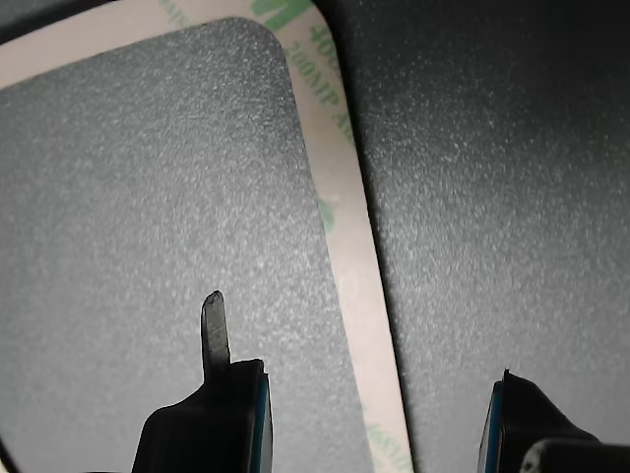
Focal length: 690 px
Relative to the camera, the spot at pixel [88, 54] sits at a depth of 15 centimeters.
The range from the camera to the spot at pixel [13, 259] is 18 centimeters.
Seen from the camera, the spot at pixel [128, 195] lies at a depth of 17 centimeters.
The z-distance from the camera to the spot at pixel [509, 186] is 15 centimeters.
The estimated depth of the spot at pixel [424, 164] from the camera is 15 centimeters.
